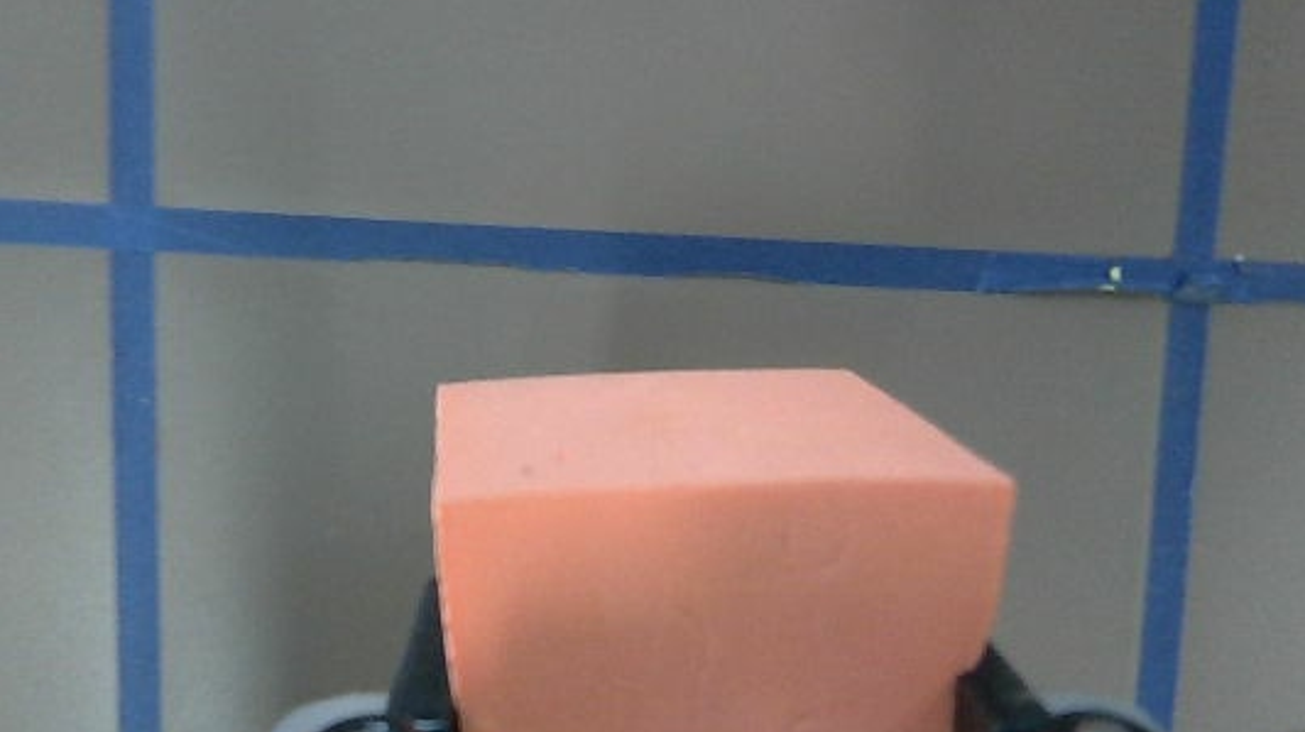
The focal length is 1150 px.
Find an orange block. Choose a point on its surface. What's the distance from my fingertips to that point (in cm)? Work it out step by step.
Where the fingertips would meet: at (687, 636), depth ≈ 15.9 cm
Orange block: at (718, 581), depth ≈ 12.5 cm
Forward = object depth − fingertip depth = 12.5 − 15.9 = -3.4 cm
Right of the fingertips ≈ 0.1 cm
Down from the fingertips ≈ -1.4 cm
Total distance = √(forward² + right² + down²) = √((-3.4)² + 0.1² + (-1.4)²) = 3.7 cm
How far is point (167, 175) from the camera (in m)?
0.26
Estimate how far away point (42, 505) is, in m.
0.26
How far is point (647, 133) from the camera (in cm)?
26.0
